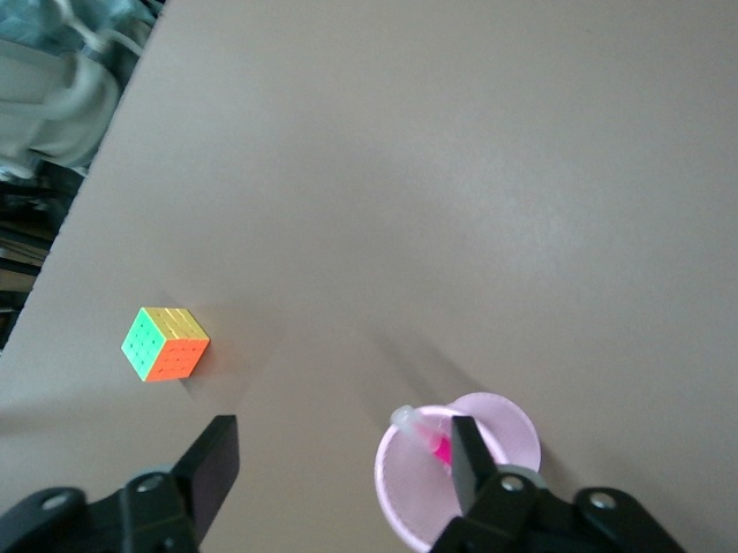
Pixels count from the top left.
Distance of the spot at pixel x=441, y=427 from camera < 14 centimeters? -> no
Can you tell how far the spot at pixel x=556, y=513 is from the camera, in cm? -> approximately 10.5 centimeters
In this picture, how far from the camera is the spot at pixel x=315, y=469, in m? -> approximately 0.430 meters
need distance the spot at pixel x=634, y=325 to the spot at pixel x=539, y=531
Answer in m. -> approximately 0.251 meters
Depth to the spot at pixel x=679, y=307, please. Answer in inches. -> approximately 11.6 inches
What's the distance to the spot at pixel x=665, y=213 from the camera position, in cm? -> approximately 30.2 centimeters
